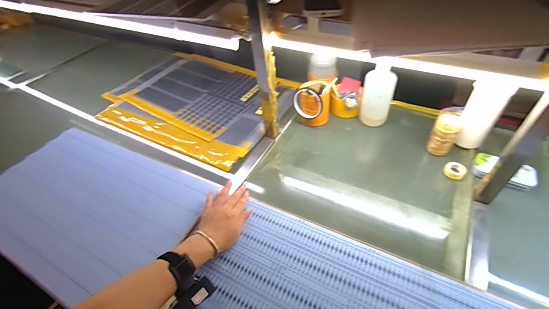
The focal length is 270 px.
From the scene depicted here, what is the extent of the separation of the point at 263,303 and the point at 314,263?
0.378 feet

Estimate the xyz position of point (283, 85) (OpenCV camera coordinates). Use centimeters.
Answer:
(3.2, -23.4, 91.6)

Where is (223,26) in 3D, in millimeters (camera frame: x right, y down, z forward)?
(-106, -265, 562)

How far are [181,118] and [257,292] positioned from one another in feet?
1.793

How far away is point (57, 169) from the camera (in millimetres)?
661

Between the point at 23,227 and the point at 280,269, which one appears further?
the point at 23,227

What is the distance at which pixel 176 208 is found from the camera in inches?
26.27

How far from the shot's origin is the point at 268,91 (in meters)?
0.633

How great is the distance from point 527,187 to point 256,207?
0.571 meters

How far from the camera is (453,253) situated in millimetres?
504

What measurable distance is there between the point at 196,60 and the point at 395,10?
717 millimetres

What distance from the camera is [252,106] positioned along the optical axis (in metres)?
0.837

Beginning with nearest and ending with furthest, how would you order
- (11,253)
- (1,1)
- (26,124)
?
1. (11,253)
2. (1,1)
3. (26,124)

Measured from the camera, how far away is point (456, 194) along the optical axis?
578 millimetres

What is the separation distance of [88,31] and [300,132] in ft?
3.416

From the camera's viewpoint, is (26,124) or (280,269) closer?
(280,269)

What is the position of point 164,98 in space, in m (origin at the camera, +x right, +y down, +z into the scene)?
(-0.354, -0.180, 0.876)

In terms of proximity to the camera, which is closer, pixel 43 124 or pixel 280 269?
pixel 280 269

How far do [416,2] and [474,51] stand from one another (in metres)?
0.254

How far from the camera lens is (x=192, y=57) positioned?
1.050 metres

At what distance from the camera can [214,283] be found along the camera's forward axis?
1.619 feet

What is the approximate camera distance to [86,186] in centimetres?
65.8

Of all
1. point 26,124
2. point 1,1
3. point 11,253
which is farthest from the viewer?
point 26,124
